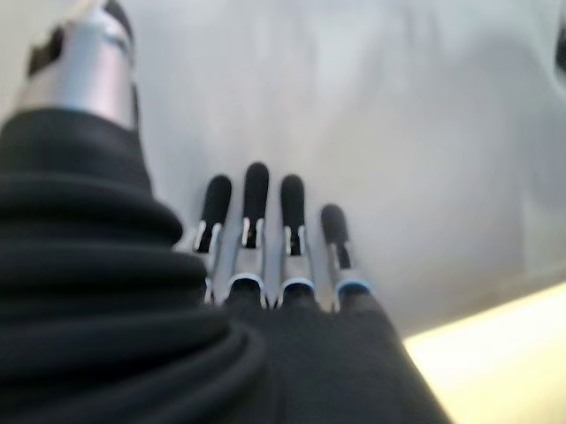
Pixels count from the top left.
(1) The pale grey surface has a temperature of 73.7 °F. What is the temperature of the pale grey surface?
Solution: The pale grey surface is at 73.7 °F.
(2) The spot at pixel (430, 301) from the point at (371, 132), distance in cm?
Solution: About 8.8 cm
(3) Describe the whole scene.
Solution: A black robotic hand with silver metal parts is stretched out over a pale grey, slightly shiny surface. A bright yellowish-white area fills the lower right corner, and the view is rather blurry.
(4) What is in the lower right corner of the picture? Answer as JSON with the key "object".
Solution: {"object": "bright pale yellow area with a straight slanted edge"}
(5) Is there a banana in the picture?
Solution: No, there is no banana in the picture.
